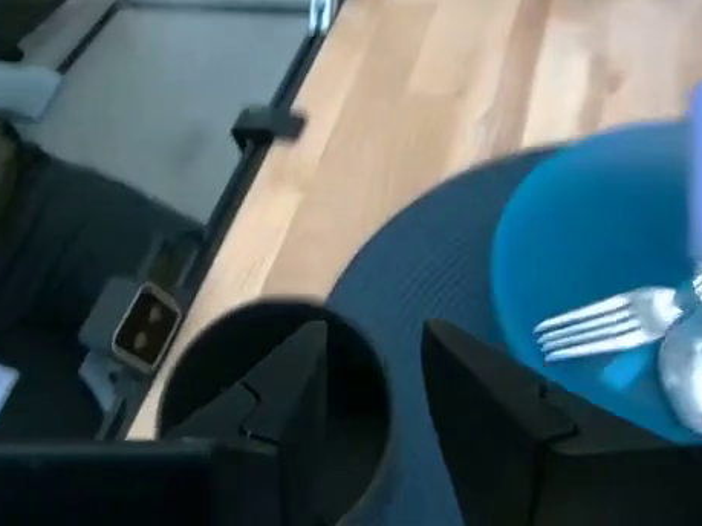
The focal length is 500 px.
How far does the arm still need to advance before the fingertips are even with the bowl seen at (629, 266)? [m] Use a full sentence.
To be level with the bowl seen at (629, 266), the gripper must still advance 0.159 metres.
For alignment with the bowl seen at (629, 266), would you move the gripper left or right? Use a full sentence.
To line up with the bowl seen at (629, 266), the gripper must shift right.
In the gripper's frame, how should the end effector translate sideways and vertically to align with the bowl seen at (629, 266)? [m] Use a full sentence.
The alignment correction needed for the bowl seen at (629, 266) in the gripper's frame is 0.160 metres to the right and 0.048 metres down.
